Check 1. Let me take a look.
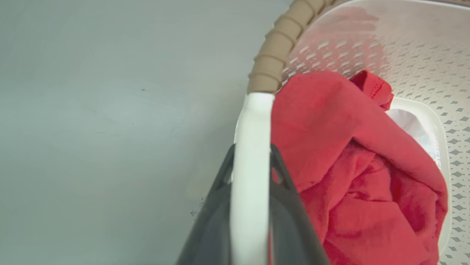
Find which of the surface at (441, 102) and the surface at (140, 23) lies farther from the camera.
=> the surface at (140, 23)
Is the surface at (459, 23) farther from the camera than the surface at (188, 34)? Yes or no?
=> no
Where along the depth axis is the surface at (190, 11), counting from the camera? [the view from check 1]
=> 35.4 cm
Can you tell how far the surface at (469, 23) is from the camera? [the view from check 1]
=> 14.6 cm
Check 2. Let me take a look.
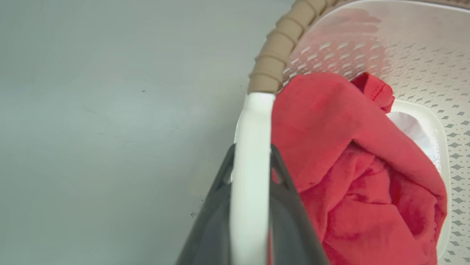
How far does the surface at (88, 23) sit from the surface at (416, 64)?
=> 37.2 cm
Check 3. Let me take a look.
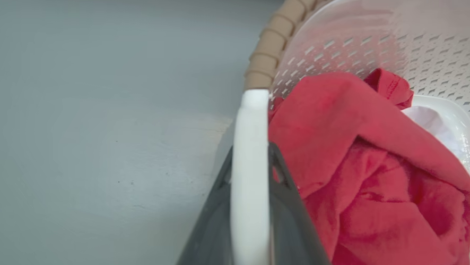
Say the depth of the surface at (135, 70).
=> 23.2 cm
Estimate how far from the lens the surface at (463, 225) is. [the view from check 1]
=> 25.4 cm
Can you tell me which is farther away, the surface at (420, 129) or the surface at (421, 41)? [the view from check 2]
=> the surface at (420, 129)
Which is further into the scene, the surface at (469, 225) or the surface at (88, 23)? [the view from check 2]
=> the surface at (88, 23)
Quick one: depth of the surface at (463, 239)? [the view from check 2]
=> 24.9 cm
